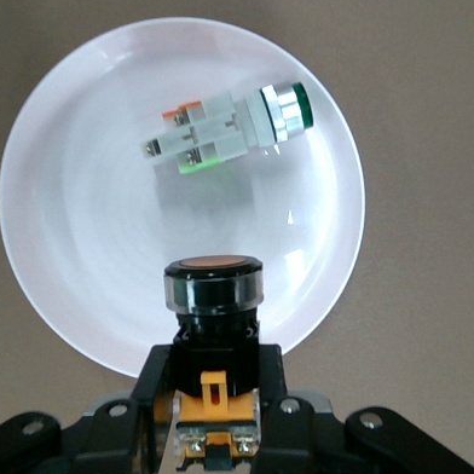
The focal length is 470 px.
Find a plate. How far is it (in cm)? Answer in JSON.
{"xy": [93, 219], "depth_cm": 25.2}
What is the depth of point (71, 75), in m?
0.234
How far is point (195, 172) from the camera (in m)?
0.249
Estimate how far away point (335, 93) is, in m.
0.247
